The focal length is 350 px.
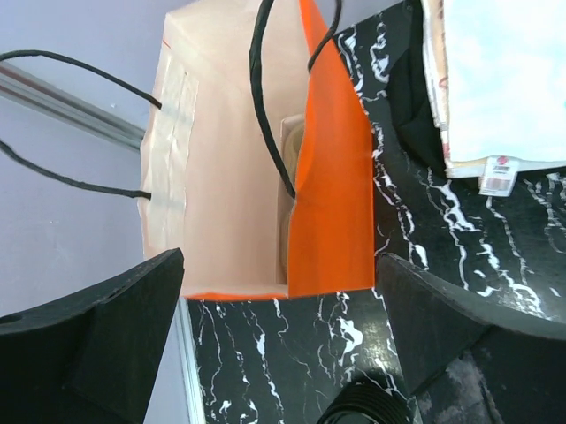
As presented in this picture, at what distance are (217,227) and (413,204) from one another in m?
0.243

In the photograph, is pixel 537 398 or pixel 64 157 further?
pixel 64 157

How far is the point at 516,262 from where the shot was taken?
1.216ft

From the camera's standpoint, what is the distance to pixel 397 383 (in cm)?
39.7

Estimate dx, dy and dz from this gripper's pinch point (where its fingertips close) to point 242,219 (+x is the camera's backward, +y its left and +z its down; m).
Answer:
(-0.222, 0.043, -0.015)

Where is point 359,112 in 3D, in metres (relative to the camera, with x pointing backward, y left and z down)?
(-0.375, -0.082, -0.112)

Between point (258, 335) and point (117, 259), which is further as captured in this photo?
point (117, 259)

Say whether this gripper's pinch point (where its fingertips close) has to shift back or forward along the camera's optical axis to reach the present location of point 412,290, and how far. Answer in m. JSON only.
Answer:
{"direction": "back", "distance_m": 0.038}

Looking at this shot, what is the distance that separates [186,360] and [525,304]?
450 millimetres

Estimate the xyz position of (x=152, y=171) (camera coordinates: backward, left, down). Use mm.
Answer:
(-259, 99, -33)

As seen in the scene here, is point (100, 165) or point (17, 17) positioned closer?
point (17, 17)

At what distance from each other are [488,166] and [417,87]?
0.128 metres

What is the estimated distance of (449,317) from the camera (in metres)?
0.087

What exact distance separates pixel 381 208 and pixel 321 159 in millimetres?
235

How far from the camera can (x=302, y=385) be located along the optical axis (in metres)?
0.440

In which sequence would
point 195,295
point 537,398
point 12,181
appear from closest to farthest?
point 537,398
point 195,295
point 12,181

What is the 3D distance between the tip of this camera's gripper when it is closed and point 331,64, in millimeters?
170

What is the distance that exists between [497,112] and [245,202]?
0.292 metres

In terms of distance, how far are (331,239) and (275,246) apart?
18.4 cm

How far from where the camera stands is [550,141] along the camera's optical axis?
14.02 inches

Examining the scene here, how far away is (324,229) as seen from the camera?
240 millimetres

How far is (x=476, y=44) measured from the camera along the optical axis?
38.2 centimetres

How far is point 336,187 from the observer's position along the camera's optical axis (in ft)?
0.875

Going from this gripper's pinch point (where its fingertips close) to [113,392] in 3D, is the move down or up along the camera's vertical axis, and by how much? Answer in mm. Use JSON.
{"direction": "down", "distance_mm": 28}

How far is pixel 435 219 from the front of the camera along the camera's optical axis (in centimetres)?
40.9

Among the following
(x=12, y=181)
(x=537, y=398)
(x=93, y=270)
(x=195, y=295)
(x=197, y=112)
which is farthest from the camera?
(x=93, y=270)

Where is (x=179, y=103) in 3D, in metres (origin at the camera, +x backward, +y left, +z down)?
(-0.287, 0.088, -0.093)
